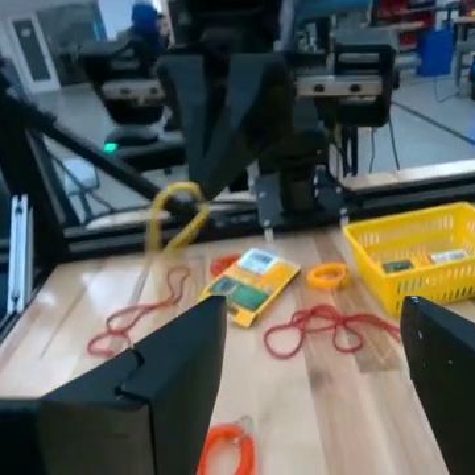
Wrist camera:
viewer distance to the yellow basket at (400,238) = 502 millimeters
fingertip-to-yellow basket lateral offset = right: 137 millimeters
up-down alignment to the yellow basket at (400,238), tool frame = down: 120 millimeters
